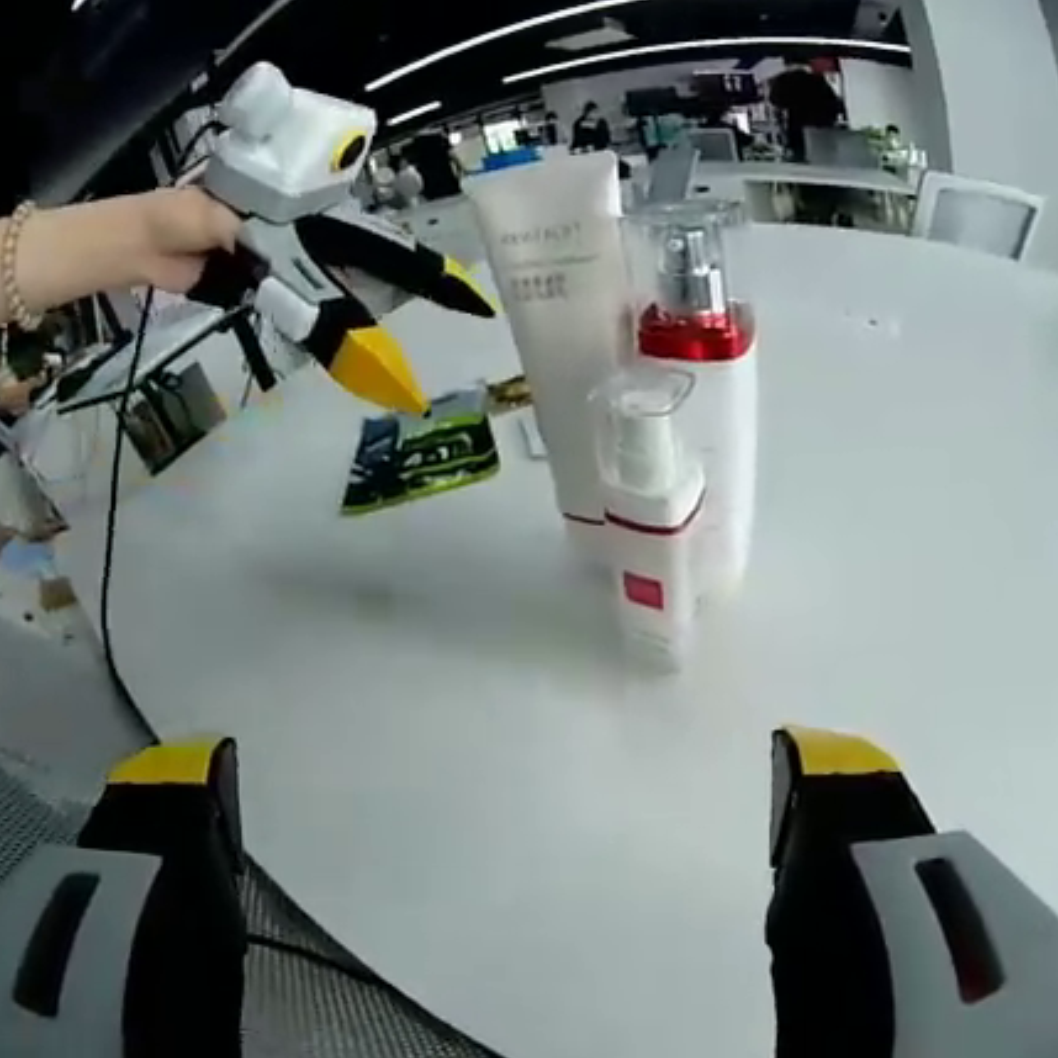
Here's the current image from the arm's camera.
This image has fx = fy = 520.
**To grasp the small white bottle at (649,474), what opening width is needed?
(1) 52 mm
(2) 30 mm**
(2) 30 mm

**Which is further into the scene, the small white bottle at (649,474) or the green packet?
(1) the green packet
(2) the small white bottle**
(1) the green packet

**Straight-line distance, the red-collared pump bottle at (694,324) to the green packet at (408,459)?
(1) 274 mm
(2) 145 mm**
(1) 274 mm

